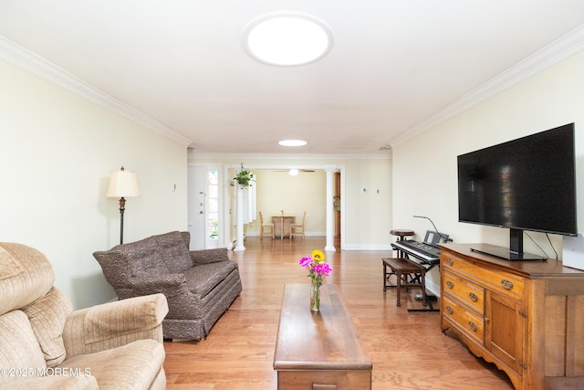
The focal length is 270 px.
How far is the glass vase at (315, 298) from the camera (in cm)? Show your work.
Edges: (316, 284), (314, 312)
True span ≈ 20.5 cm
Span in the image = √((316 − 314)² + (312 − 284)²) = 28 px
Depth = focal length × true span / span in the image = 270 × 20.5 / 28 = 197.7 cm
